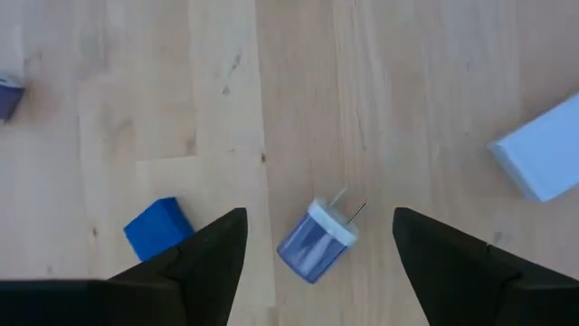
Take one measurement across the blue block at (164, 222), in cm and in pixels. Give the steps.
True size ≈ 3.6 cm
Endpoints: (130, 242), (183, 212)
Size in pixels = sqrt((183 - 130)^2 + (242 - 212)^2) = 61 px
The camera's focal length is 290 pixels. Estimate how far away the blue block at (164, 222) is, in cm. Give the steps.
Depth = focal length * true size / size in pixels = 290 * 3.6 / 61 = 17.1 cm
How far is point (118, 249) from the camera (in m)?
0.201
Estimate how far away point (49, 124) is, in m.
0.214
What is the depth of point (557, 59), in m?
0.141
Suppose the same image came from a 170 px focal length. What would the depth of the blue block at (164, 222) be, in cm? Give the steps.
Depth = focal length * true size / size in pixels = 170 * 3.6 / 61 = 10.0 cm
